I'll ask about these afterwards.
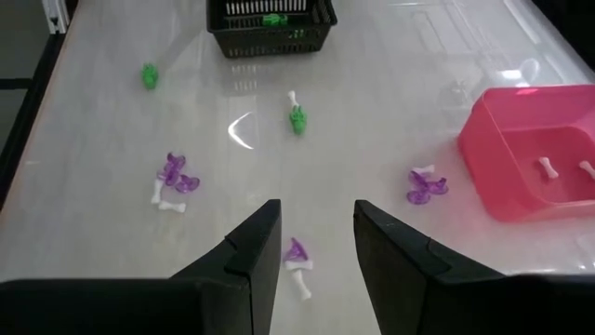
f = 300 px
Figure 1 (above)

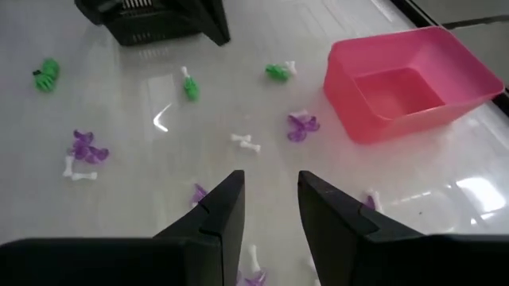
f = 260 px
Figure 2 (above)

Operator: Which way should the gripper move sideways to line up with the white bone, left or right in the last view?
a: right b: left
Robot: b
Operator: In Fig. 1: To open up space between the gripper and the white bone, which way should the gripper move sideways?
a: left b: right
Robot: a
